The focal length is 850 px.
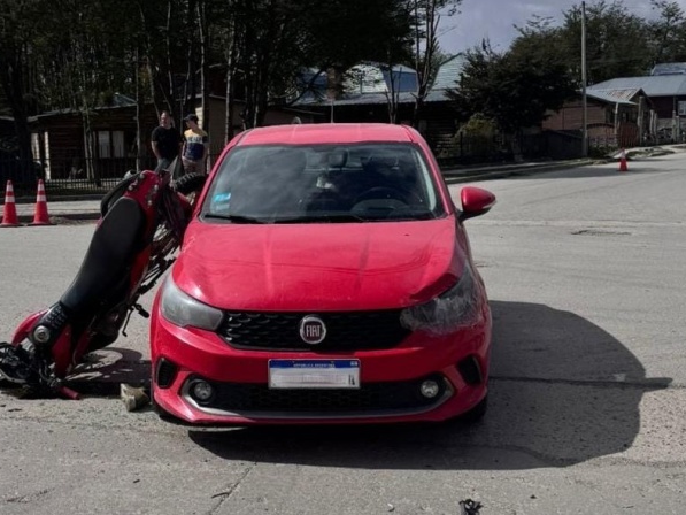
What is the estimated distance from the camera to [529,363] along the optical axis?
615 cm

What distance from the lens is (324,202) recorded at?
5452 mm

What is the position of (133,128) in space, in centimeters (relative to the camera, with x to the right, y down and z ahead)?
(-1036, -640, 4155)

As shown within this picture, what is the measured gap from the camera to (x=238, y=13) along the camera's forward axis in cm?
2787

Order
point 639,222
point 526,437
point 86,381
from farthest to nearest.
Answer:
point 639,222, point 86,381, point 526,437

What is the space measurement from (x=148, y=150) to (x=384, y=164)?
33750 millimetres

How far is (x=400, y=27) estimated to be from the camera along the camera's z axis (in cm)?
3383

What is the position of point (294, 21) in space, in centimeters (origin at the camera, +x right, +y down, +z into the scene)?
(-168, -819, 2929)

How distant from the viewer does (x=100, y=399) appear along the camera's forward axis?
17.7 ft

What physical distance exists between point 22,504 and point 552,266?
8.01 m

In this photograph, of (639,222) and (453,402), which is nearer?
(453,402)

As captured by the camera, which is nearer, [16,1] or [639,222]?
[639,222]

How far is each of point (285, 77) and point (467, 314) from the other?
30187 mm

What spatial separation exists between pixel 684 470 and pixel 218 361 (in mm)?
2317

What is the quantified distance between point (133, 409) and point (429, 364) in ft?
6.47

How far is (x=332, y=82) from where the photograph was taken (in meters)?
30.6

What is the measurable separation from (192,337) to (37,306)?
4.49 m

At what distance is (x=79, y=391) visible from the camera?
5.57 metres

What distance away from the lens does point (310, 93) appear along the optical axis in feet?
144

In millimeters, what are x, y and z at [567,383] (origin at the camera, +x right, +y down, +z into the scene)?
(1475, 829, 5633)

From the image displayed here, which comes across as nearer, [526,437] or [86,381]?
[526,437]

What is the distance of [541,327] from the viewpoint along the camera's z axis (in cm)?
725

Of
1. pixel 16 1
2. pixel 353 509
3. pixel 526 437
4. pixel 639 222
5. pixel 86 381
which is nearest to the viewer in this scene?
pixel 353 509
